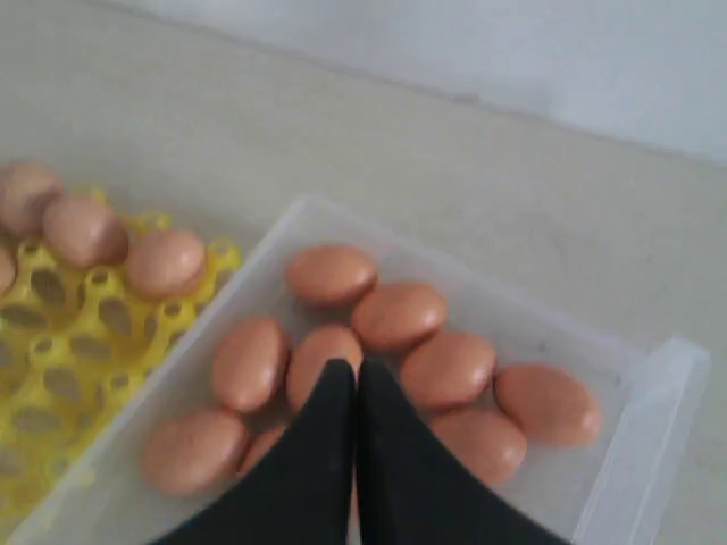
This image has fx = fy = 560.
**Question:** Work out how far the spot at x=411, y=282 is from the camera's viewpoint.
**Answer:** 34.5 cm

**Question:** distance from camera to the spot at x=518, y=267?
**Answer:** 39.5 cm

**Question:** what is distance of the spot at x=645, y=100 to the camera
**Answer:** 42.1 cm

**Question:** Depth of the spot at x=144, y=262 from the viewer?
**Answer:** 31.9 cm

